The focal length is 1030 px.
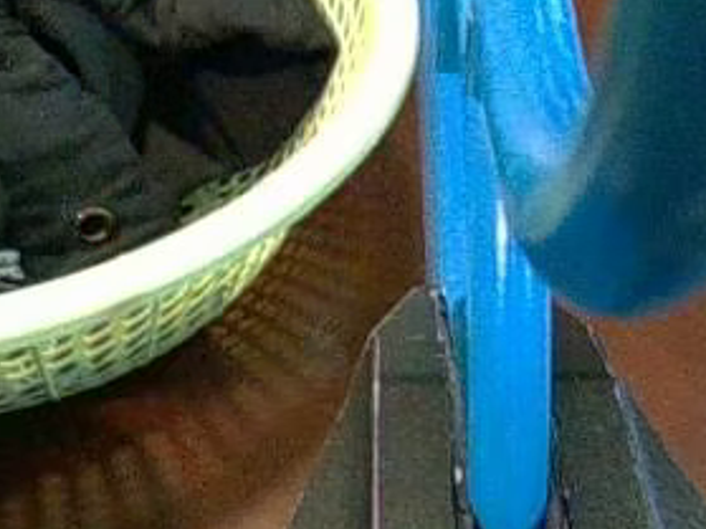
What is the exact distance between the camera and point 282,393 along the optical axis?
1.153 ft

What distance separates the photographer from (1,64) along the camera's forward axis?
1.114 ft

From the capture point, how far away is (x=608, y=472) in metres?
0.074

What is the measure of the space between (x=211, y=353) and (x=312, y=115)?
0.101 m

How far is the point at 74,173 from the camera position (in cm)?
34.1

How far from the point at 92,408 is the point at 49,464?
2.3 centimetres

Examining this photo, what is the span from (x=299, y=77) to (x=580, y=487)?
33.0 cm

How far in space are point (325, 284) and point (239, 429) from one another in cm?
6.9

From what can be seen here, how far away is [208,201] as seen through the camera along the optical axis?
0.390m

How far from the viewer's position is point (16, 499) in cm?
32.4

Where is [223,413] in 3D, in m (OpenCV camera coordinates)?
(-0.043, 0.049, 0.346)

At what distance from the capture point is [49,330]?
0.246 meters

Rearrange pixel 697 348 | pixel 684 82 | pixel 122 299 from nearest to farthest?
1. pixel 684 82
2. pixel 122 299
3. pixel 697 348

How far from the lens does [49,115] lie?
0.338 metres

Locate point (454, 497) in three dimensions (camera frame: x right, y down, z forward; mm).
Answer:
(7, 16, 73)

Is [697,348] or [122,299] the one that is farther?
[697,348]

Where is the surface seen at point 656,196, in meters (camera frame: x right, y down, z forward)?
(0.017, -0.004, 0.055)

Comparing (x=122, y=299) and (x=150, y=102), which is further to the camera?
(x=150, y=102)

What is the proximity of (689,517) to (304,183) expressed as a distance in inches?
8.40

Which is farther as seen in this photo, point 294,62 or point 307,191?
point 294,62

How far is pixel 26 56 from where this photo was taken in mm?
341

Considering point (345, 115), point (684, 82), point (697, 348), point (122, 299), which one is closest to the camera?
point (684, 82)
